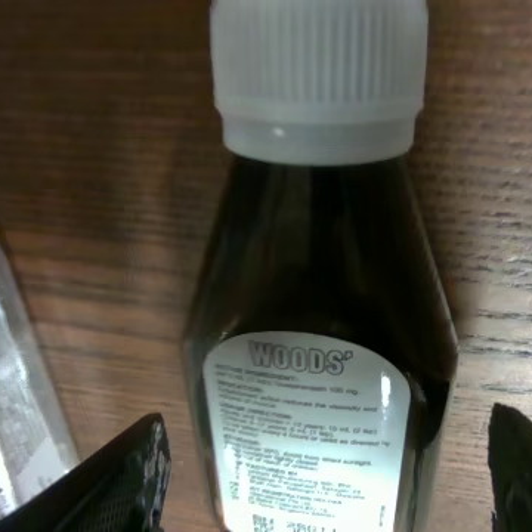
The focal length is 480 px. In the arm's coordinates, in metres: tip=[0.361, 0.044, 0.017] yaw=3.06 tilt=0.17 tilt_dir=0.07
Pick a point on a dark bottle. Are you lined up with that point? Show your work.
Dark bottle: pixel (321, 333)
Going straight down, the gripper lands at: (308, 440)
Error right in the image ≈ 0.004 m
Error up in the image ≈ 0.030 m
Image right, in the arm's axes = (cos(yaw), sin(yaw)) = (cos(3.06), sin(3.06)) = (-0.997, 0.082)
Image up, in the arm's axes = (-sin(yaw), cos(yaw)) = (-0.082, -0.997)
Move = error right × image right + error up × image up = 0.004 × (-0.997, 0.082) + 0.030 × (-0.082, -0.997) = (-0.006, -0.030) m
New position = tip + move = (0.361, 0.044) + (-0.006, -0.030) = (0.355, 0.014) m
Length of the move = √((-0.006)² + (-0.030)²) = 0.031 m
Lined up (within 0.02 m)? 0.031 ≥ 0.02, so no
